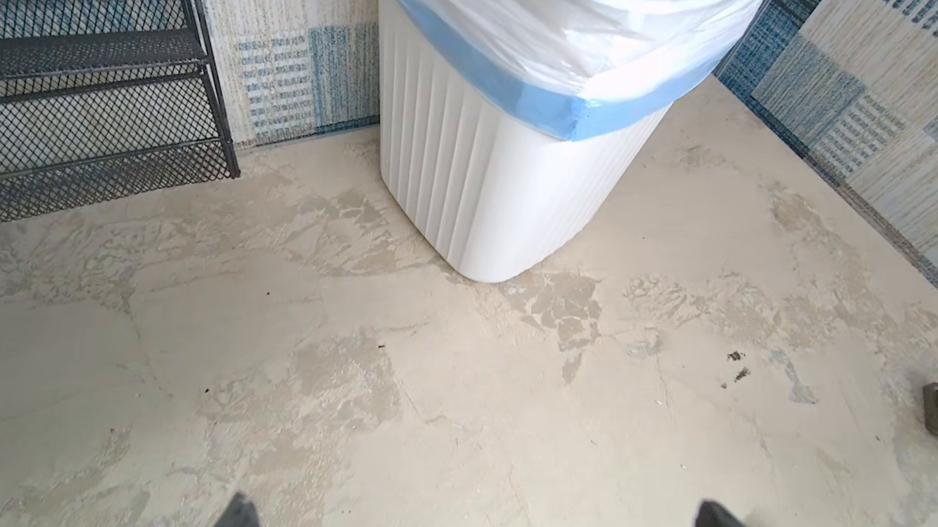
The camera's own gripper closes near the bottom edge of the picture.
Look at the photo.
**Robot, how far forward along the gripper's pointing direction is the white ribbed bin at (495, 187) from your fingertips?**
Still 26.3 centimeters.

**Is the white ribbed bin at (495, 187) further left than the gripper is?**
No.

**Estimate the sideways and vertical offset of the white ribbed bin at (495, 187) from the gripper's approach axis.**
Move the gripper 1.8 centimeters to the right and 2.7 centimeters down.

